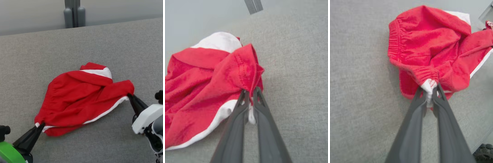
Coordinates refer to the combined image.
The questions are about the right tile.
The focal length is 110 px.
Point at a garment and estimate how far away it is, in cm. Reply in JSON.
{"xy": [428, 47], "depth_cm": 19.2}
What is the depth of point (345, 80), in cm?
14.1
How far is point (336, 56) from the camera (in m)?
0.151
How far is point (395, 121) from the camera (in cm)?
14.9
